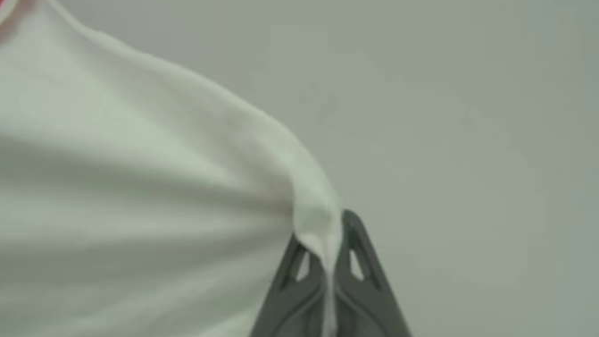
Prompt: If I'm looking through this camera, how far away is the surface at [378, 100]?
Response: around 12 in

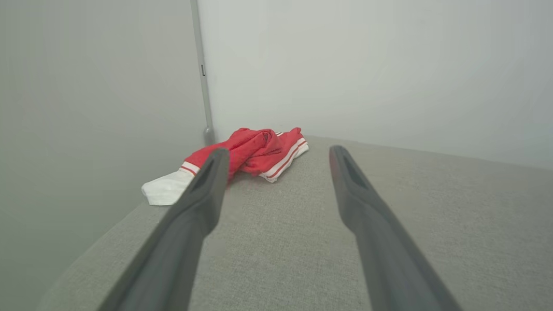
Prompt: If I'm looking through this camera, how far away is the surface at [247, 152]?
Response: around 16 in

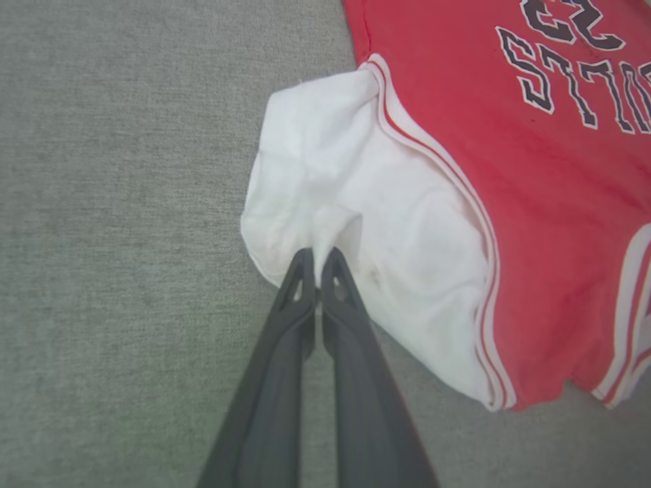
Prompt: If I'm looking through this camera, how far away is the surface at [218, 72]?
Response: around 6 in

